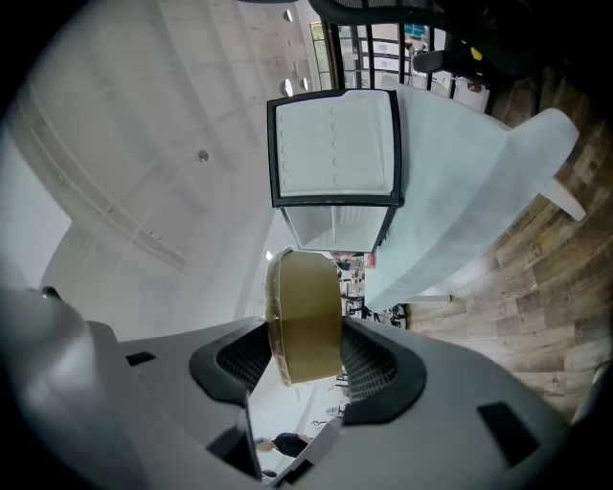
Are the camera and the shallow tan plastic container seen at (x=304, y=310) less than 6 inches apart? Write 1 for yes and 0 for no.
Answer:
1
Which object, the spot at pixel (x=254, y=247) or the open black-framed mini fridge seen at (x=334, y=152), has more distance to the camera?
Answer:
The spot at pixel (x=254, y=247) is further.
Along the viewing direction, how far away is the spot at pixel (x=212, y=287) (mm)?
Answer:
About 1759 millimeters from the camera.
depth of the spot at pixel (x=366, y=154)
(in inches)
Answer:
The camera is 15.4 inches from the spot at pixel (x=366, y=154).
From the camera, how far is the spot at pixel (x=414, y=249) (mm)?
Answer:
I'd estimate 371 millimeters.
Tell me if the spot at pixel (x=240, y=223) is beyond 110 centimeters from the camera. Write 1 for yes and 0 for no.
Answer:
1
